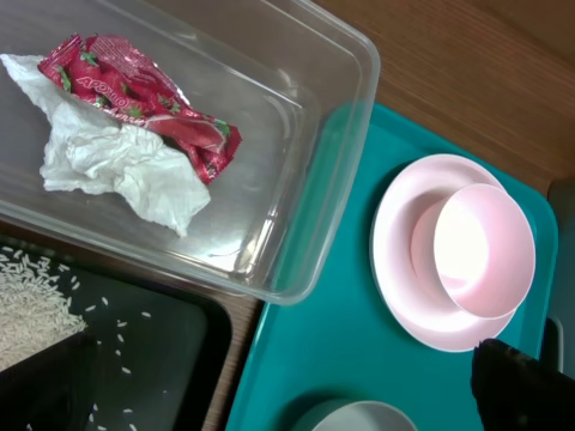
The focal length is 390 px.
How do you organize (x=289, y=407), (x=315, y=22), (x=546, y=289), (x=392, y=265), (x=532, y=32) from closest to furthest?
(x=315, y=22)
(x=289, y=407)
(x=392, y=265)
(x=546, y=289)
(x=532, y=32)

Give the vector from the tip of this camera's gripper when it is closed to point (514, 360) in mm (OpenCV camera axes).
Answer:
(48, -4, -15)

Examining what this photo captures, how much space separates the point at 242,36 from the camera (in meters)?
0.300

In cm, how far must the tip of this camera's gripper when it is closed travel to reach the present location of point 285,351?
24.0

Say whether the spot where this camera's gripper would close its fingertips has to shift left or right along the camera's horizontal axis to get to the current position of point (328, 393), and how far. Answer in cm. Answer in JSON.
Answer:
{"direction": "right", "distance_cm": 3.6}

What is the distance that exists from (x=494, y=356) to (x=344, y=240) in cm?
26.7

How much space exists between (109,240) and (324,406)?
8.70 inches

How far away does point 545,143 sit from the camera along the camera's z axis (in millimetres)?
472

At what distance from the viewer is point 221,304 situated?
0.996 ft

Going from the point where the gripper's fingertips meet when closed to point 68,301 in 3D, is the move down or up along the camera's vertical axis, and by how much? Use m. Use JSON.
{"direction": "down", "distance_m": 0.025}

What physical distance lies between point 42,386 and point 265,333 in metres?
0.250

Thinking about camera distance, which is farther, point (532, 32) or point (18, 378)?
point (532, 32)

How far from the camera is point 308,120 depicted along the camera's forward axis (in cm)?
34.4

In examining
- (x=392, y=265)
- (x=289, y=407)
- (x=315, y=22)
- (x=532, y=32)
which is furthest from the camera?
(x=532, y=32)

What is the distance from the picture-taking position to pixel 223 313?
304 mm

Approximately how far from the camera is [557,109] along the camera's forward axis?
48.8cm

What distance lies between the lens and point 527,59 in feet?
1.569

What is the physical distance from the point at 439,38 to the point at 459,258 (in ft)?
0.794

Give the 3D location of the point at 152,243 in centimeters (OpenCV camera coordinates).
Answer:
(-10.2, 2.1, 29.3)

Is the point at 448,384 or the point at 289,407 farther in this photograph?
the point at 448,384

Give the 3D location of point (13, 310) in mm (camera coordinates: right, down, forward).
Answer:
(-181, 63, 255)

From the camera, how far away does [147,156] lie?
10.72 inches

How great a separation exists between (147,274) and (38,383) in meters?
0.224

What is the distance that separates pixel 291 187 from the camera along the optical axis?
335 millimetres

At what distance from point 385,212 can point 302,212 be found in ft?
0.296

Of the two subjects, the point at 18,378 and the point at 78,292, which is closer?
the point at 18,378

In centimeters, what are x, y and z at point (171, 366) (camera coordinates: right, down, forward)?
(-8.6, 11.3, 28.9)
